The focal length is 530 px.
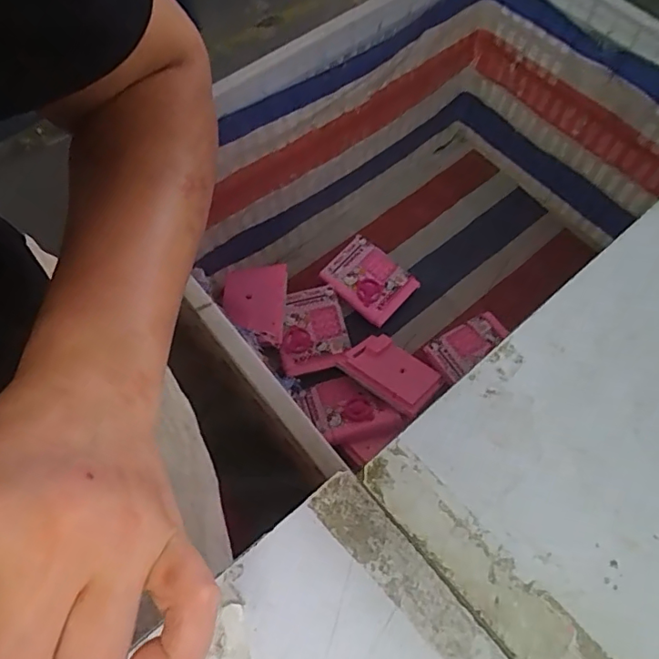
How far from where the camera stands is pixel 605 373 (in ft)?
0.951

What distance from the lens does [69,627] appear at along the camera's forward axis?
0.156m

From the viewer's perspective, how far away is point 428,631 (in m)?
0.241

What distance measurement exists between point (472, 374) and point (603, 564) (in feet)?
0.347

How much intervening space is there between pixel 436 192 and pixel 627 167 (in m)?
0.364

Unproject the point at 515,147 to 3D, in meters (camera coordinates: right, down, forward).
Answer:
(0.389, -0.380, 1.117)

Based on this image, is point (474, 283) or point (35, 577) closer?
point (35, 577)

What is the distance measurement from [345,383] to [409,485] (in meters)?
0.670

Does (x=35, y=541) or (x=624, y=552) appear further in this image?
(x=624, y=552)

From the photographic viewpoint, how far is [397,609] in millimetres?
245

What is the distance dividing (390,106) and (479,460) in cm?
85.0

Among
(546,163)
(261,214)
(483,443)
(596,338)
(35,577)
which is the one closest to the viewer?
(35,577)

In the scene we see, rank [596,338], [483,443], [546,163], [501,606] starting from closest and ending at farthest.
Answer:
[501,606] < [483,443] < [596,338] < [546,163]

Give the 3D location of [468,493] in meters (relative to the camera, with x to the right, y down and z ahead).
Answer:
(0.067, 0.080, 0.259)

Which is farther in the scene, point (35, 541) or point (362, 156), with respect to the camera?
point (362, 156)

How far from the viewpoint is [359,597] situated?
0.247 meters

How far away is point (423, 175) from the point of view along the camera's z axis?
1.180 metres

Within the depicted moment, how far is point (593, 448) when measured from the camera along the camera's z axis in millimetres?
269

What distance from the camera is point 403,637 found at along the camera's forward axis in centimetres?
24.0

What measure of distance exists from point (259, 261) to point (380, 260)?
0.806 ft

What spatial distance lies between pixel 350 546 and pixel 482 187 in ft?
3.436

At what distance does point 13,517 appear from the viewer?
0.494 ft

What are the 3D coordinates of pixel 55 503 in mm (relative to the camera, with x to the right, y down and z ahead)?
(-81, 51, 158)
